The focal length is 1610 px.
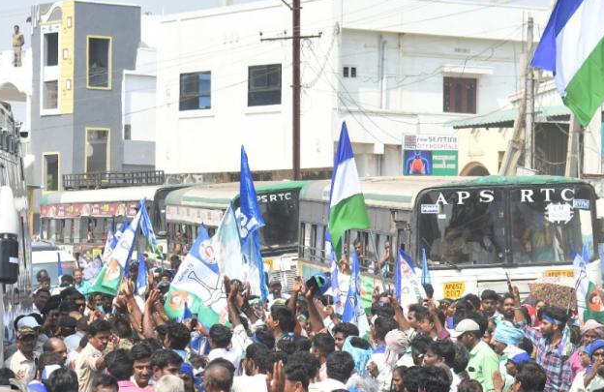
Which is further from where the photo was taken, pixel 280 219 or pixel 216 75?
pixel 216 75

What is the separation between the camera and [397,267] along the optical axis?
58.4 ft

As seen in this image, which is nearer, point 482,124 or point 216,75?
point 482,124

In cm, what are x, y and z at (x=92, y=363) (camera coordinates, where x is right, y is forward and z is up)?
(-157, 1216, -126)

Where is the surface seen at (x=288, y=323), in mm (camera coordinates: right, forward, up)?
(-121, 14873, -1183)

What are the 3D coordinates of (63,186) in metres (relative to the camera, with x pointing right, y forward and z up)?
(-10.17, 69.46, 0.40)

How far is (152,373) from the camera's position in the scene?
10.4 m

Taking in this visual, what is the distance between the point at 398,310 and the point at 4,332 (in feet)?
12.8

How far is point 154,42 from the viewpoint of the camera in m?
74.6

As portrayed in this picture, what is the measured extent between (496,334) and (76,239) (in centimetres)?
3627

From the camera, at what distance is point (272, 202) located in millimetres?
34937

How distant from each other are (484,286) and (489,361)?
37.2 ft

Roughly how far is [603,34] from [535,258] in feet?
25.6

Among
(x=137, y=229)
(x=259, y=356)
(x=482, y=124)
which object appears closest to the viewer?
(x=259, y=356)

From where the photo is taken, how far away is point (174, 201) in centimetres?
4165

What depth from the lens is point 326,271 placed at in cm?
2923

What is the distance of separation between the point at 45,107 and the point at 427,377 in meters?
66.6

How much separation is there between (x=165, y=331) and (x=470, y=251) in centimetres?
1167

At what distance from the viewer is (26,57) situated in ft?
257

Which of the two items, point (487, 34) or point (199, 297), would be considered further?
point (487, 34)

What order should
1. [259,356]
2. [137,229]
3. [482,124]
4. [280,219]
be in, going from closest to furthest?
[259,356] < [137,229] < [280,219] < [482,124]

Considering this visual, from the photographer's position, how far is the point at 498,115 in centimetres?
4824

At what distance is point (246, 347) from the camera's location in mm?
11714
